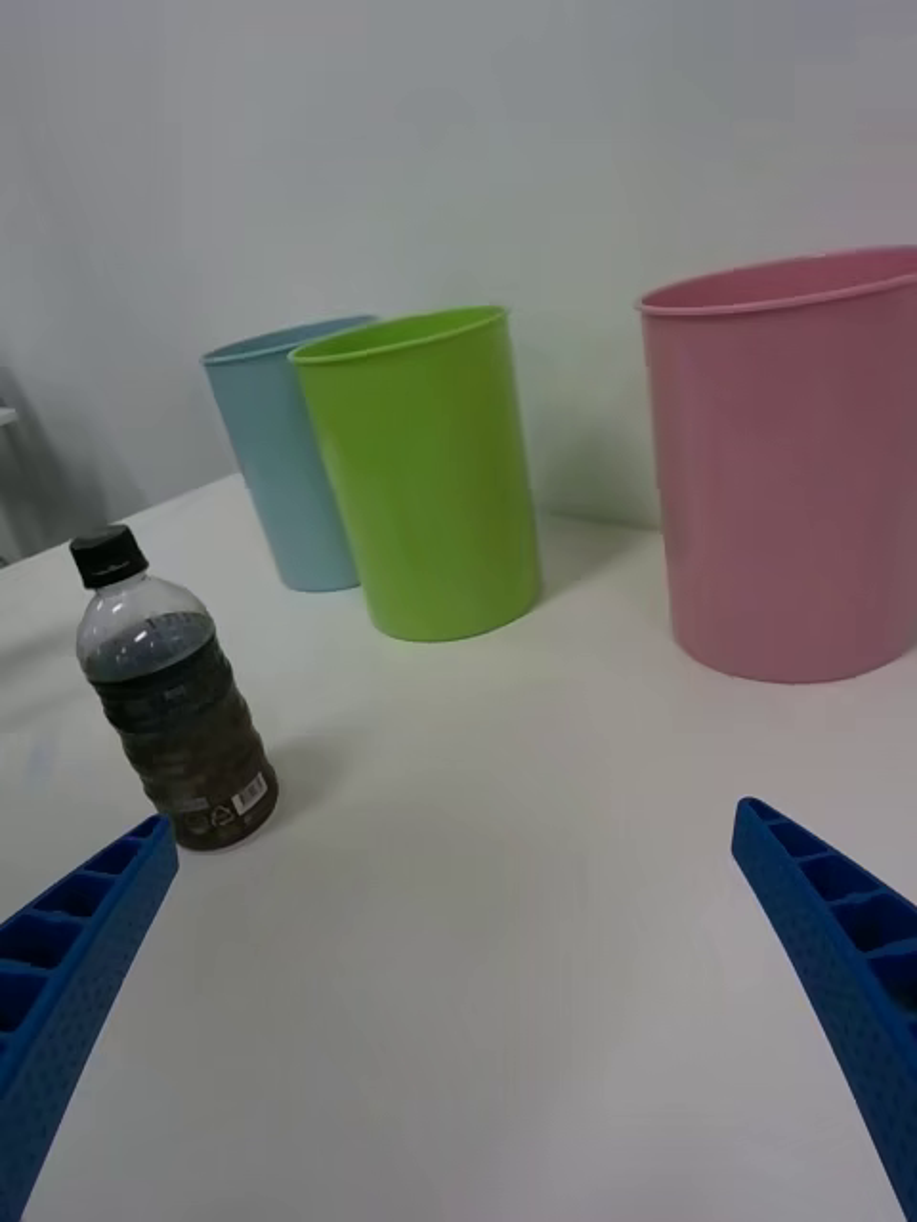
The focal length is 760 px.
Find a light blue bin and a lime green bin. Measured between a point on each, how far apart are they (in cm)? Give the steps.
Light blue bin: pixel (258, 401), depth ≈ 62.6 cm
Lime green bin: pixel (425, 455), depth ≈ 51.4 cm
Difference across the image ≈ 15.9 cm
Depth difference = 62.6 − 51.4 = 11.2 cm
Distance = √(difference across the image² + depth difference²) = √(15.9² + 11.2²) = 19.4 cm
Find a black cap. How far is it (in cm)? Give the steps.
Location: (113, 554)
Edge pixels: (79, 568), (135, 544)
Span in the image = √((135 − 79)² + (568 − 544)²) = 61 px
Real span ≈ 2.8 cm
Distance from the camera = focal length × real span ÷ span in the image = 760 × 2.8 ÷ 61 = 34.9 cm
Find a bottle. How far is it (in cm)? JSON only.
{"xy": [161, 669], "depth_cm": 36.9}
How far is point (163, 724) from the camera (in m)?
0.38
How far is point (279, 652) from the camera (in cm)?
62.4
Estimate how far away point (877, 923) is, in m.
0.11
